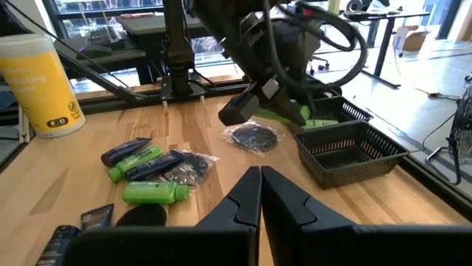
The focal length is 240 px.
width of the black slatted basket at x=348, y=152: 16 cm
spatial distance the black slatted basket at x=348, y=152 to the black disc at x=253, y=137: 19 cm
